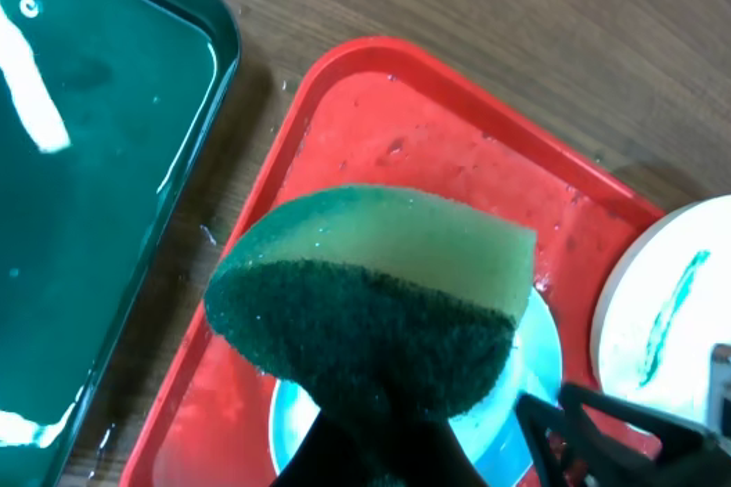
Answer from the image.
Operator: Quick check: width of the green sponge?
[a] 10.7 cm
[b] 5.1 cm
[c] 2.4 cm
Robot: b
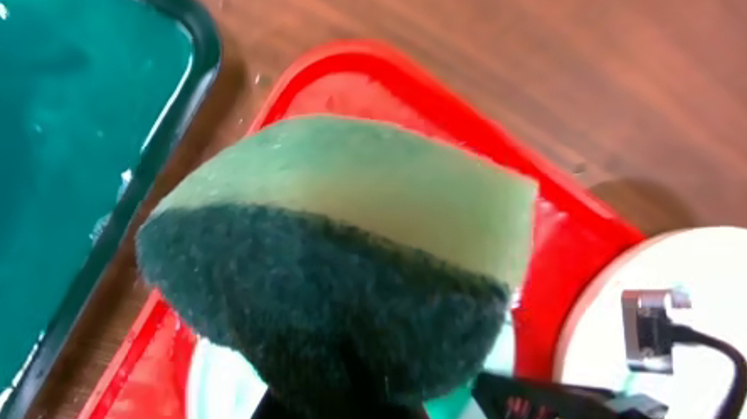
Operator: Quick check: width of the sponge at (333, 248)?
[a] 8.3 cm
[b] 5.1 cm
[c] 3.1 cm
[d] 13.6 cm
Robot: b
